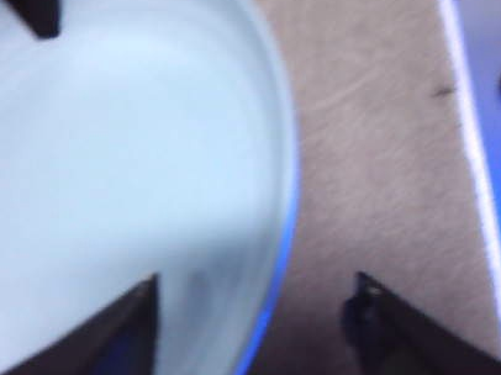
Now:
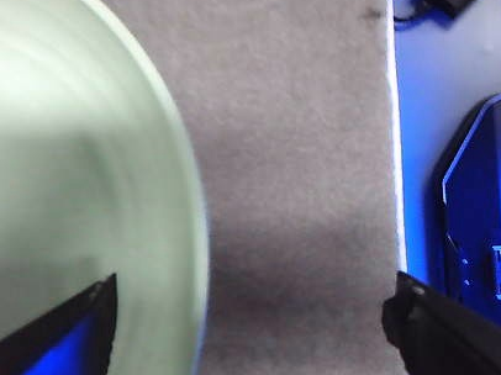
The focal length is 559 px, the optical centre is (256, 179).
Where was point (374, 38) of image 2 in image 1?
[446, 114]
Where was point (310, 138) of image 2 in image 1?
[393, 220]
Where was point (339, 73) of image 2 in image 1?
[416, 153]
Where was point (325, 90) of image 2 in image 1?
[403, 171]
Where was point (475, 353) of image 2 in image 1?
on the gripper
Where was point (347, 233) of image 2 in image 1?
[443, 317]
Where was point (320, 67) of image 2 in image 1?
[395, 149]
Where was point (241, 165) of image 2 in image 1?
[326, 254]
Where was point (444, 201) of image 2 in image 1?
out of view
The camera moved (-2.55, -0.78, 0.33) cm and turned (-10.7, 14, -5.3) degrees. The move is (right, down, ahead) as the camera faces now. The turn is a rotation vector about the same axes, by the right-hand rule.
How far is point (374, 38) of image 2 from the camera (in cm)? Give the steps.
Match in image 1: (446, 114)
Lens distortion: small
Without the rotation = (446, 114) rotated by (10.7, -14, 5.3) degrees = (316, 22)
Disparity in x = 316 − 374 = -58 px
Pixels from centre = 316 − 256 = 60 px
Depth = (focal length × move right − pixels from centre × move ahead) ÷ disparity = (559 × (-2.55) − 60 × 0.33) ÷ (-58) = (-1425.45 − 19.8) ÷ (-58) = -1445.25 ÷ (-58) = 24.9 cm
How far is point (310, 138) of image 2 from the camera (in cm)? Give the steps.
Match in image 1: (393, 220)
Lens distortion: small
Without the rotation = (393, 220) rotated by (10.7, -14, 5.3) degrees = (254, 121)
Disparity in x = 254 − 310 = -56 px
Pixels from centre = 254 − 256 = -2 px
Depth = (focal length × move right − pixels from centre × move ahead) ÷ disparity = (559 × (-2.55) − (-2) × 0.33) ÷ (-56) = (-1425.45 − (-0.66)) ÷ (-56) = -1424.79 ÷ (-56) = 25.4 cm
